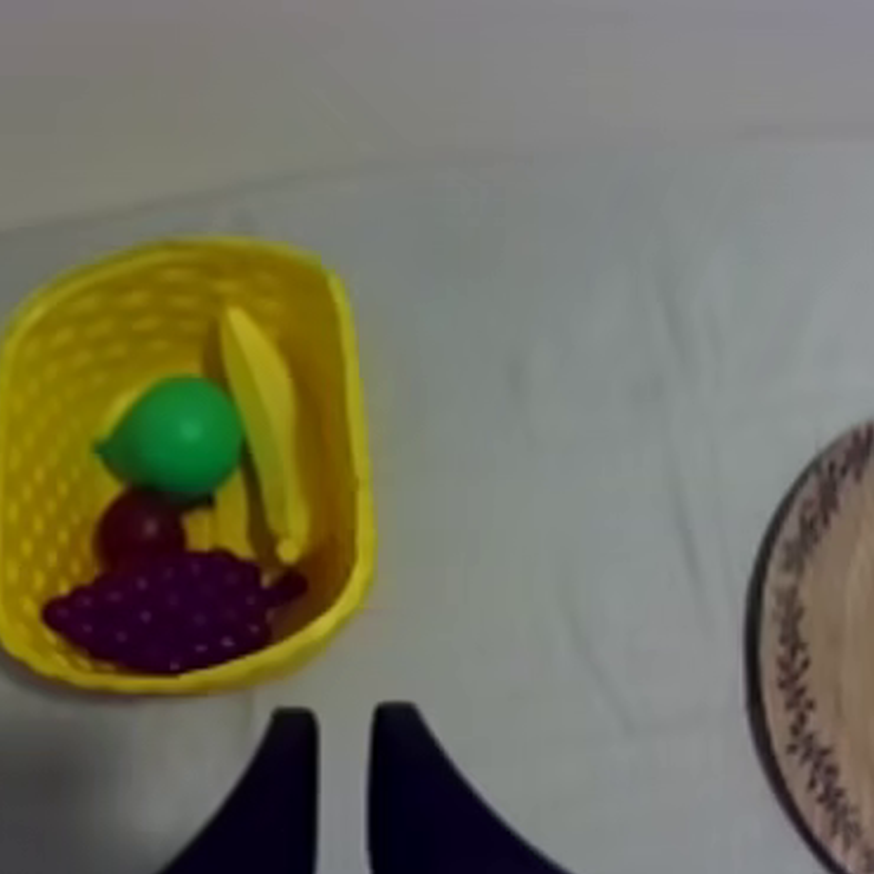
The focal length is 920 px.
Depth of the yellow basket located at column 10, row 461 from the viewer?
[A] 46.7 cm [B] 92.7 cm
[A] 46.7 cm
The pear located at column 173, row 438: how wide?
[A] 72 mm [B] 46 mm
[A] 72 mm
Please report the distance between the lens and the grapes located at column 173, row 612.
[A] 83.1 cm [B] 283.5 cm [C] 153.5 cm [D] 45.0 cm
[D] 45.0 cm
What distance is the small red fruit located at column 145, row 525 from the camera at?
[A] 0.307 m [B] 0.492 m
[B] 0.492 m
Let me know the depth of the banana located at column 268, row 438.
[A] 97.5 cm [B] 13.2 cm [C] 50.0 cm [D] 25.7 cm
[C] 50.0 cm
